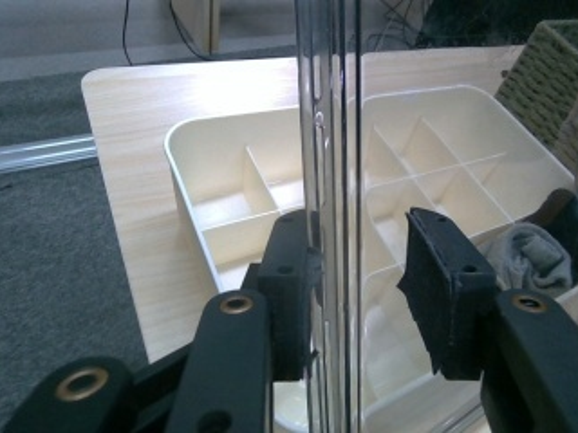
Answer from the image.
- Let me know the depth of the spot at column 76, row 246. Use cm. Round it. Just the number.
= 98
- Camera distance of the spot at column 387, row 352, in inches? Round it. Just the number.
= 10
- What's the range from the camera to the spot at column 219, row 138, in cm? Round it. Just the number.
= 28
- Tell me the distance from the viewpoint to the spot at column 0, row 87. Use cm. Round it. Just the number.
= 125
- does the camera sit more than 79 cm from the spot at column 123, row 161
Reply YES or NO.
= NO
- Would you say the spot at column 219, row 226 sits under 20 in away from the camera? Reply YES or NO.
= YES
